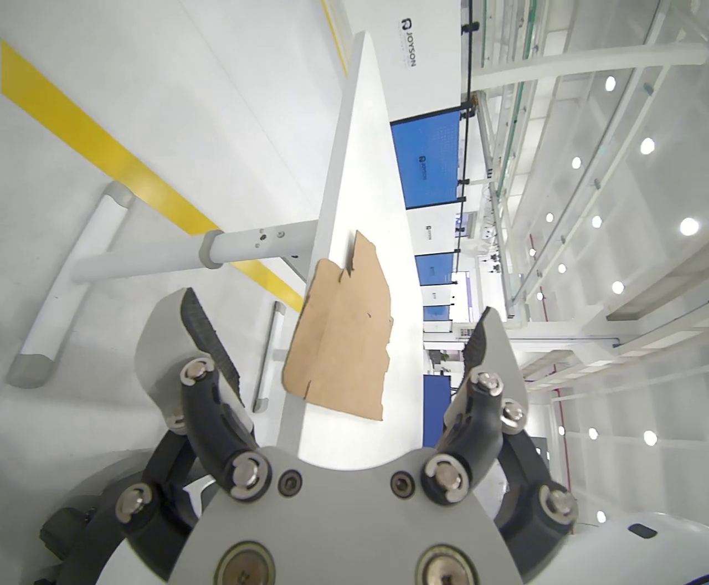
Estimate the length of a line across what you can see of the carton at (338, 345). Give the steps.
Actual span ≈ 14.6 cm
Opposite edges: (330, 409), (352, 236)
Span in pixels = √((352 - 330)² + (409 - 236)²) = 174 px
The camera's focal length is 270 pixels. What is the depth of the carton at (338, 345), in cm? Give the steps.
Distance from the camera = focal length × actual span / span in pixels = 270 × 14.6 / 174 = 22.7 cm
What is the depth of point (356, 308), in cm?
24.0
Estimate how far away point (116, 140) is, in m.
0.67
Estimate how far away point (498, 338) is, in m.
0.10
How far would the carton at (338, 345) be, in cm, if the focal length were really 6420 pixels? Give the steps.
Distance from the camera = focal length × actual span / span in pixels = 6420 × 14.6 / 174 = 538.7 cm
